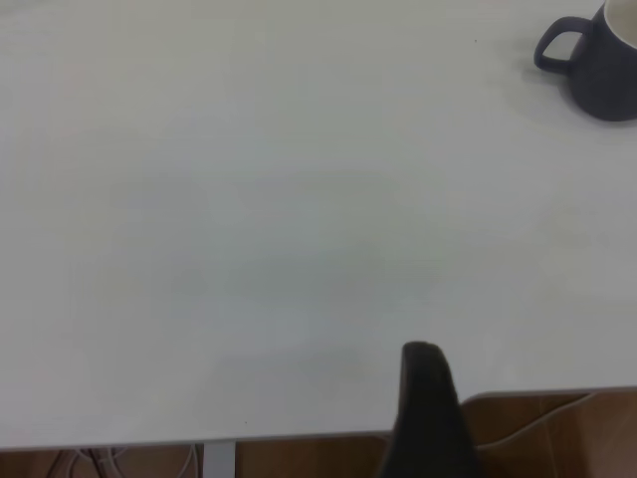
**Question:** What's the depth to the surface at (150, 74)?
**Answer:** 23.3in.

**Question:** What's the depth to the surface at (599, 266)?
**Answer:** 19.4in.

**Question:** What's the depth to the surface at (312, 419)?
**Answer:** 17.6in.

